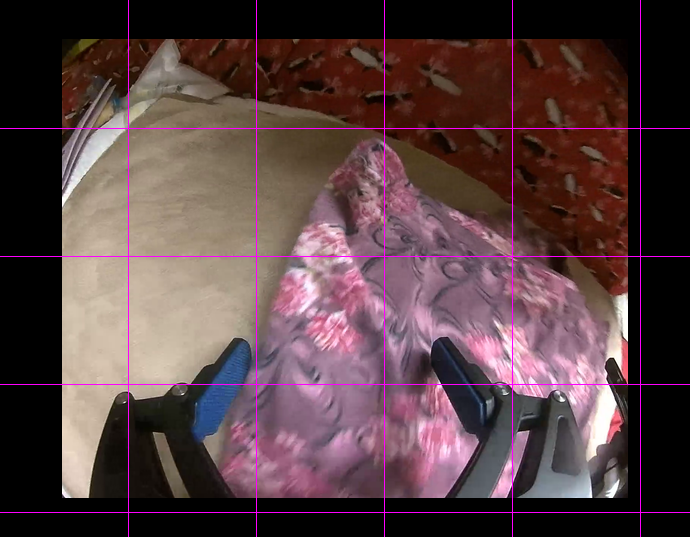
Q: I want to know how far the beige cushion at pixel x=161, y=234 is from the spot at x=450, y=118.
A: 29.3 cm.
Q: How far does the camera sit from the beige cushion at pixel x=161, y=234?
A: 11.6 cm.
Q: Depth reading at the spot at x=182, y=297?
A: 10.7 cm.
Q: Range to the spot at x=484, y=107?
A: 17.2 cm.
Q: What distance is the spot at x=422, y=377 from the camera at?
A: 10.6 cm.
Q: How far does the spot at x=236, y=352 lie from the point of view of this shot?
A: 9.0 cm.
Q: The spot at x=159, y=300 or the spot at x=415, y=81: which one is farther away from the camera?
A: The spot at x=415, y=81.
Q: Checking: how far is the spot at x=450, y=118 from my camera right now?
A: 20.3 cm.
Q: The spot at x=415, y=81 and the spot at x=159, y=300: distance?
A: 29.3 cm.
